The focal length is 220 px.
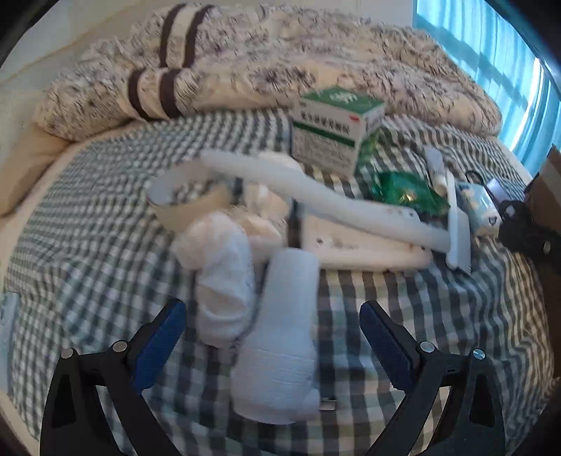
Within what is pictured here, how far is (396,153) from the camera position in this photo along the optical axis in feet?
0.76

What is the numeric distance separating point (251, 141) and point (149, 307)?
229mm

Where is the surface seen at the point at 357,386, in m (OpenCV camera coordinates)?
(0.052, 0.088, 0.101)

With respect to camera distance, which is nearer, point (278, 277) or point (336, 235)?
point (278, 277)

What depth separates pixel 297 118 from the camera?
19.6 centimetres

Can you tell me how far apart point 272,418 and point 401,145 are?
0.33 metres

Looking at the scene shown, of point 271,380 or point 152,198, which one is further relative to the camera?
point 152,198

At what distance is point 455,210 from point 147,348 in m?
0.28

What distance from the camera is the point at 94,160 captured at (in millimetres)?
288

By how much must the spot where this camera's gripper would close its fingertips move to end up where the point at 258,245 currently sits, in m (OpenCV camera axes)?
(-0.009, -0.031, 0.003)

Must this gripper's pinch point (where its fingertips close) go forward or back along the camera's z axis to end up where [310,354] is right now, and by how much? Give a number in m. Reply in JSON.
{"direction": "back", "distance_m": 0.036}

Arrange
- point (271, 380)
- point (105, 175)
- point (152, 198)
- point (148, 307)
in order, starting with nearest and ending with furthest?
point (271, 380) → point (148, 307) → point (152, 198) → point (105, 175)

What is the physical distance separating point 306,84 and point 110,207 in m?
0.35

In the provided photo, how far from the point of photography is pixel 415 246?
136 mm

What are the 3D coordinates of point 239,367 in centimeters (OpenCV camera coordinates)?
(-1.6, 6.2, 9.2)

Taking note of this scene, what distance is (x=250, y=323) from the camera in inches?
4.28

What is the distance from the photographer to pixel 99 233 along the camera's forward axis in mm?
183

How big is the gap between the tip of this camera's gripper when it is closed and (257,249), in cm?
3.0

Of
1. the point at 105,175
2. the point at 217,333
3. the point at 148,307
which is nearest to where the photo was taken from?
the point at 217,333

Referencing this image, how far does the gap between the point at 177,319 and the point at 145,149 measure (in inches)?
12.21

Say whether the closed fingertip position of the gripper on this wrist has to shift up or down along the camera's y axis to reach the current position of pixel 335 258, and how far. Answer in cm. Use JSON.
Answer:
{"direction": "up", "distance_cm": 2.3}

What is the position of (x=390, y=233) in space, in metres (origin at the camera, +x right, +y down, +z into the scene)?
(0.086, -0.005, 0.141)

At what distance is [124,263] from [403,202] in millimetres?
255

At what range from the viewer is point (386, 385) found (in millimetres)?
98

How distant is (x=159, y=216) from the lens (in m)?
0.17

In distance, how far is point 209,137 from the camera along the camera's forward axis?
0.28 meters

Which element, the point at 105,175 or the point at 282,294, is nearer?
the point at 282,294
